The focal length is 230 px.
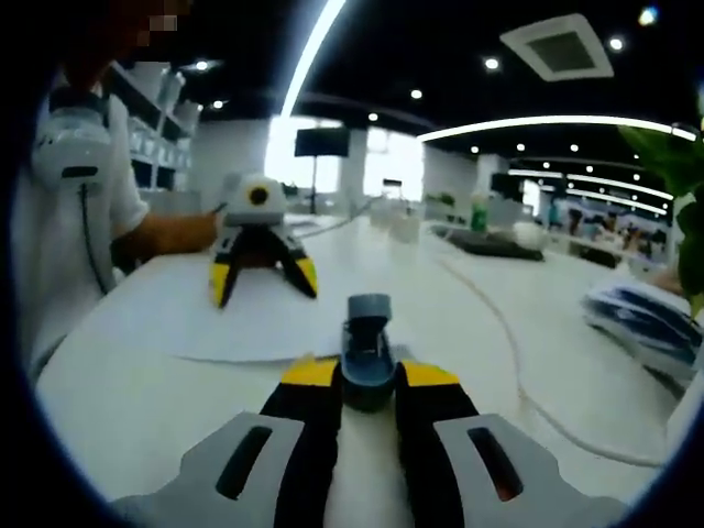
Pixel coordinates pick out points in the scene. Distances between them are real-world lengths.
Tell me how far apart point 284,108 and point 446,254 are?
454.1 centimetres

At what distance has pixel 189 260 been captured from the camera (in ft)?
1.032

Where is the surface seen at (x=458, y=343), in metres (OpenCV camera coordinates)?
(0.074, 0.069, 0.166)

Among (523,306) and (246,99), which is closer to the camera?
(523,306)

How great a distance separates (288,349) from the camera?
0.148 metres

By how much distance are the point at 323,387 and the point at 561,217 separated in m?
4.027

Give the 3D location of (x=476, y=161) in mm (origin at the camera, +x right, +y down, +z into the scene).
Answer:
(3072, -2603, 5495)

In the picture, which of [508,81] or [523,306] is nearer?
[523,306]

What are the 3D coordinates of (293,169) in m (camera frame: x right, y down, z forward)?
(-1.406, -1.705, 4.249)

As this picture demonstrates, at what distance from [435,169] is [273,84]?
408.0 cm

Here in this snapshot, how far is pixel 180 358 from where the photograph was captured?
0.111m

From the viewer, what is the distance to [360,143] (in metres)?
4.619

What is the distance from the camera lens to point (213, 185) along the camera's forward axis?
3729 millimetres

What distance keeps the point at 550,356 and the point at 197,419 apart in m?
0.245

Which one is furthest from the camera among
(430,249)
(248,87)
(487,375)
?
(248,87)

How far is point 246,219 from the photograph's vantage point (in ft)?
0.877

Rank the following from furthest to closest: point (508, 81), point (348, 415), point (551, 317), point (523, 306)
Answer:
point (508, 81) > point (523, 306) > point (551, 317) > point (348, 415)

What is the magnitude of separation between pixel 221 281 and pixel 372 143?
5.157 meters

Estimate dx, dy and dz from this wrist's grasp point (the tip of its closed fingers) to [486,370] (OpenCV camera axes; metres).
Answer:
(0.073, 0.023, 0.004)

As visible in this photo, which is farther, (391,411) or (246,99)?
(246,99)

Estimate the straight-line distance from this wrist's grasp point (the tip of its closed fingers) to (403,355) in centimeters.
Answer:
3.2

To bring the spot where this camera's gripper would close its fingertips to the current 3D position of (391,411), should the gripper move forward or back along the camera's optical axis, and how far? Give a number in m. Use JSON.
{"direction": "back", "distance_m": 0.026}

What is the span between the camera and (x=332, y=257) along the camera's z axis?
0.397 meters

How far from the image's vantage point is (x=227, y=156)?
146.73 inches

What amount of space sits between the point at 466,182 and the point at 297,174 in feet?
13.904

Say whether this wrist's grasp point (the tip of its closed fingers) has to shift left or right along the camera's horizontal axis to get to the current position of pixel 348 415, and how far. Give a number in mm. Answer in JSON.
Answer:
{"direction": "left", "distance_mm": 20}

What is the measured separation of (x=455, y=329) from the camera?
18.8 cm
